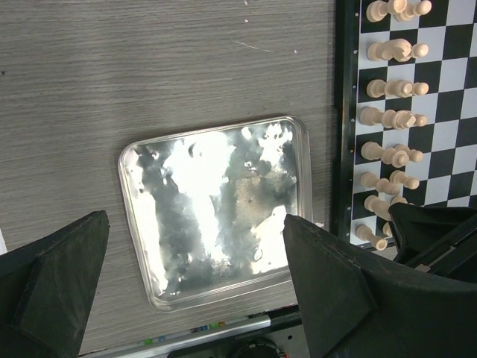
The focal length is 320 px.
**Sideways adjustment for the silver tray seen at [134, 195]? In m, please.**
Left 0.059 meters

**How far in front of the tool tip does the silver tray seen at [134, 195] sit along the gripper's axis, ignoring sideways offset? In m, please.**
0.104 meters

